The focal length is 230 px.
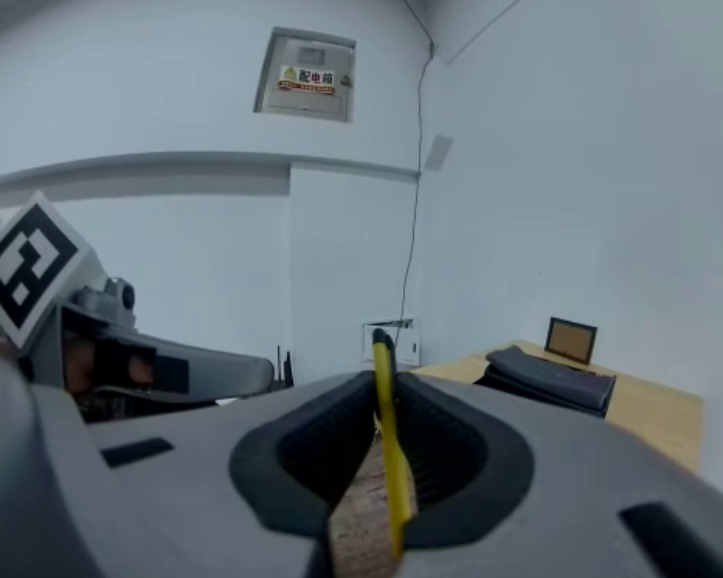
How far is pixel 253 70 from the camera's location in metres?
0.781

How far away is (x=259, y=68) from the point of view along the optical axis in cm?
78.7

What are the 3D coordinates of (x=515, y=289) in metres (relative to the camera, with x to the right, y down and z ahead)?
(0.554, 0.011, 0.743)

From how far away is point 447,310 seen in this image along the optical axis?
1127mm

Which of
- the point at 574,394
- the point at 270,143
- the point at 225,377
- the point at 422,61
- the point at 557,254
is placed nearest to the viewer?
the point at 225,377

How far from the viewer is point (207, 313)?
40.53 inches

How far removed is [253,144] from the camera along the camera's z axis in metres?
0.850

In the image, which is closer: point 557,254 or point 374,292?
point 557,254

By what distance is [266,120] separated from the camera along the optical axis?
0.844 m

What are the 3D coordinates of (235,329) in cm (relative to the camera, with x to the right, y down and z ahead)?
(-60.8, 20.2, 107.6)

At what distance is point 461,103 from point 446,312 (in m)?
1.062

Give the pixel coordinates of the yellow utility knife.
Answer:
[394,467]

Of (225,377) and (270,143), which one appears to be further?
(270,143)

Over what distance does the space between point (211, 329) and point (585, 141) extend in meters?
1.622

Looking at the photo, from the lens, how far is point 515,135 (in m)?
0.641

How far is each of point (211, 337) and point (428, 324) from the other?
3.601 ft

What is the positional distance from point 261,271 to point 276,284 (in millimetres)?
94

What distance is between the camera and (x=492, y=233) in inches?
32.41
